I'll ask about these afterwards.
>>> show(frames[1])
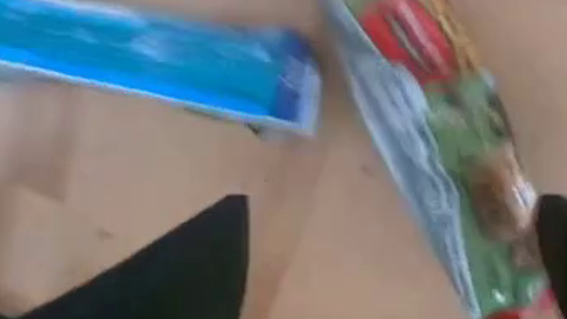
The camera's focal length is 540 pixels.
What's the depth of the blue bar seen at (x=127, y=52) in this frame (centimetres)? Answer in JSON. {"result_cm": 17.0}
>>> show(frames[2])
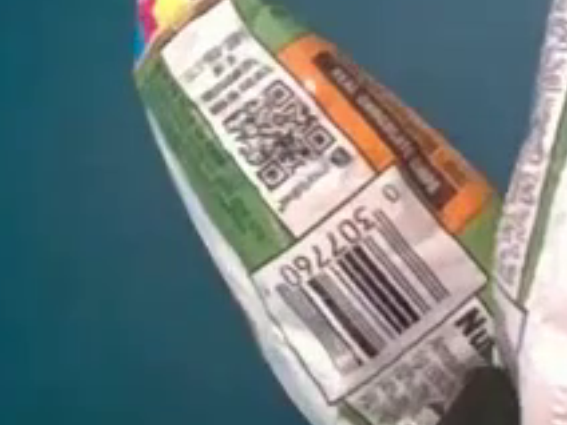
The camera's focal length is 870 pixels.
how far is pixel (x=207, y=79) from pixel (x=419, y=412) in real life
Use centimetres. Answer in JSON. {"result_cm": 4.3}
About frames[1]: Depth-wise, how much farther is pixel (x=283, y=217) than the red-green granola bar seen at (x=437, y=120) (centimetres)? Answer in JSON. {"result_cm": 4.6}
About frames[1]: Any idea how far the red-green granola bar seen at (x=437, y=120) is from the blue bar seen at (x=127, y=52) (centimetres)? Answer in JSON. {"result_cm": 9.6}
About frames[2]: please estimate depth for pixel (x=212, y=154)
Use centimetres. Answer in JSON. {"result_cm": 9.8}
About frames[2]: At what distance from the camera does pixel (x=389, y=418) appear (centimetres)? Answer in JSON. {"result_cm": 9.6}
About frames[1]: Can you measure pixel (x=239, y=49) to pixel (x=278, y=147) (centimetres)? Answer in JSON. {"result_cm": 4.1}
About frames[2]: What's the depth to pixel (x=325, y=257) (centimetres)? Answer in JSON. {"result_cm": 9.5}
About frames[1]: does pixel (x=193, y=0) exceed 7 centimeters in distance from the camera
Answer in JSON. {"result": true}
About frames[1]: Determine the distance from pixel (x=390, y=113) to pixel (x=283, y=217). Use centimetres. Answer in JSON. {"result_cm": 6.1}
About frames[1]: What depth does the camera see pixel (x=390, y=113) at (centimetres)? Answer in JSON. {"result_cm": 15.6}
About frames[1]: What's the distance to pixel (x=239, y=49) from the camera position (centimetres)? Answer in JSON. {"result_cm": 16.1}
